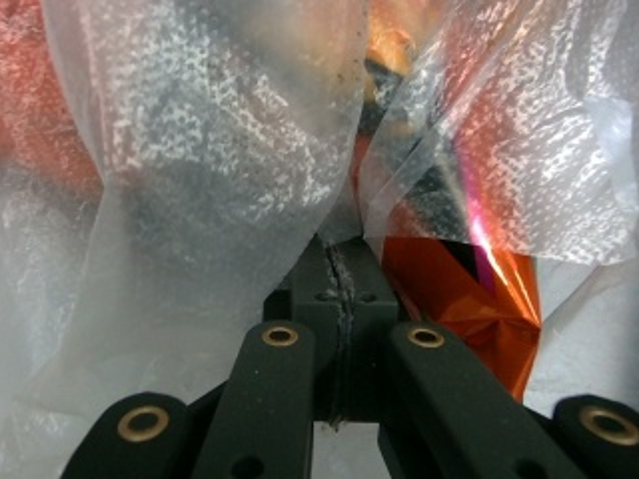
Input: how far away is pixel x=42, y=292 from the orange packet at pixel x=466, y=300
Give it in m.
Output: 0.132 meters
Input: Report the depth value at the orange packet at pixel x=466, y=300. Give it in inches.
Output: 4.4 inches
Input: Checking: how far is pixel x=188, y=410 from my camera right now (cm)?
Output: 6.0 centimeters
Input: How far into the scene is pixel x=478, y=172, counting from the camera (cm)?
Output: 10.3 centimeters
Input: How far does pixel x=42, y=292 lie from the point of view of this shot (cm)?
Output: 13.8 centimeters
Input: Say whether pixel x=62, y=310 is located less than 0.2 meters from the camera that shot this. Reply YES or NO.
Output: YES
